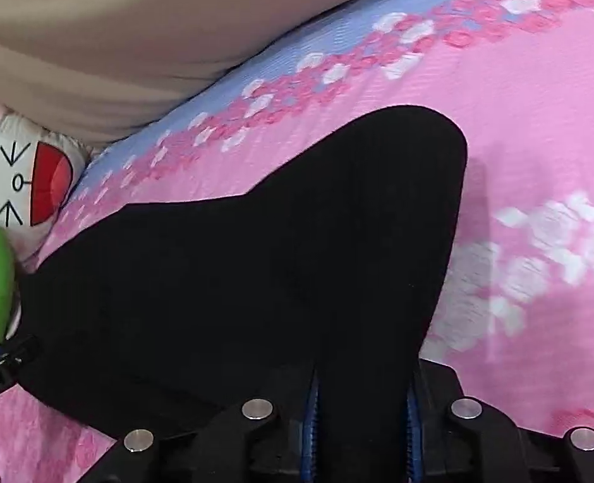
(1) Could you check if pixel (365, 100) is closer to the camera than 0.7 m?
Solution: yep
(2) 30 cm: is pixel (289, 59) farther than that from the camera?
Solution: yep
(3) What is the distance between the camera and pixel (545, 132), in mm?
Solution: 175 mm
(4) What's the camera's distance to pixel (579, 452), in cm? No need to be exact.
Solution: 5 cm
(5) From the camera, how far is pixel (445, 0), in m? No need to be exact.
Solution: 0.33 m
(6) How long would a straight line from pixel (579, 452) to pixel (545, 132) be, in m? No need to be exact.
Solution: 0.18 m
